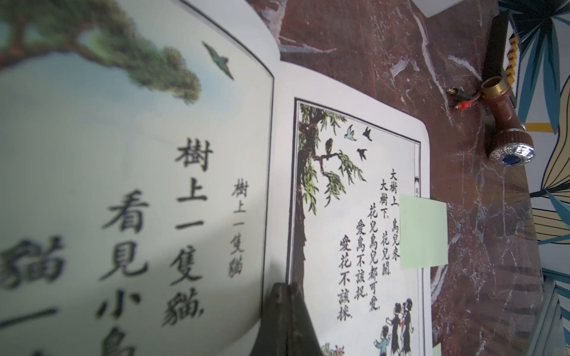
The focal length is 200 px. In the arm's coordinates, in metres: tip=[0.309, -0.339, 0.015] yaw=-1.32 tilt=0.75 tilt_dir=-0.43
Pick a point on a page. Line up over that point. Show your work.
Page: pixel (137, 84)
Where the gripper would land: (282, 288)
Gap right in the image ≈ -0.058 m
Gap up in the image ≈ 0.072 m
Image right, in the arm's axes = (cos(yaw), sin(yaw)) = (cos(-1.32), sin(-1.32)) = (0.248, -0.969)
Image up, in the arm's axes = (-sin(yaw), cos(yaw)) = (0.969, 0.248)
Move = gap right · image right + gap up · image up = -0.058 · (0.248, -0.969) + 0.072 · (0.969, 0.248) = (0.055, 0.074) m
Target = tip + move = (0.309, -0.339) + (0.055, 0.074) = (0.364, -0.265) m
Distance to move = √(0.055² + 0.074²) = 0.092 m
Lined up before moving (within 0.02 m)? 0.092 ≥ 0.02, so no
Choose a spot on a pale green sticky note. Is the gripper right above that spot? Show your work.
Pale green sticky note: pixel (422, 213)
Where the gripper would land: (282, 288)
Gap right in the image ≈ 0.138 m
Gap up in the image ≈ 0.028 m
Image right, in the arm's axes = (cos(yaw), sin(yaw)) = (cos(-1.32), sin(-1.32)) = (0.248, -0.969)
Image up, in the arm's axes = (-sin(yaw), cos(yaw)) = (0.969, 0.248)
Move = gap right · image right + gap up · image up = 0.138 · (0.248, -0.969) + 0.028 · (0.969, 0.248) = (0.061, -0.127) m
Target = tip + move = (0.309, -0.339) + (0.061, -0.127) = (0.370, -0.466) m
Distance to move = √(0.061² + (-0.127)²) = 0.141 m
Lined up (within 0.02 m)? 0.141 ≥ 0.02, so no
